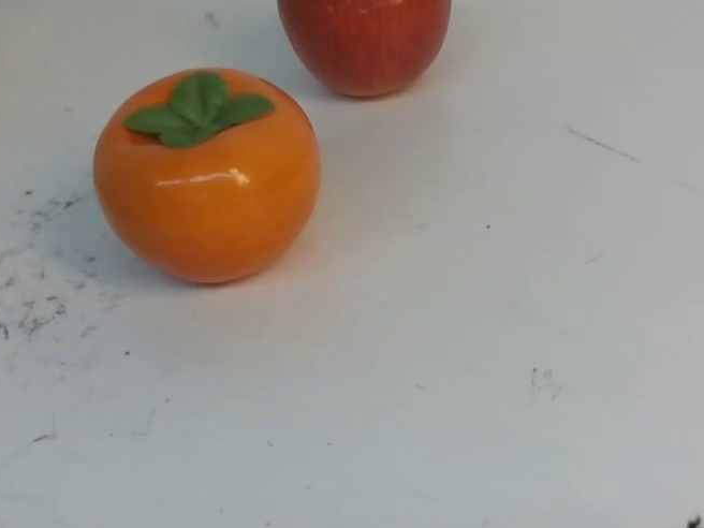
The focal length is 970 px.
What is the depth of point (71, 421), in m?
0.322
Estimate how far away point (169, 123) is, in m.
0.347
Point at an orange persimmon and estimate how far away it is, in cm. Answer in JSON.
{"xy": [207, 149], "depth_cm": 33.2}
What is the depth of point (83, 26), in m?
0.558
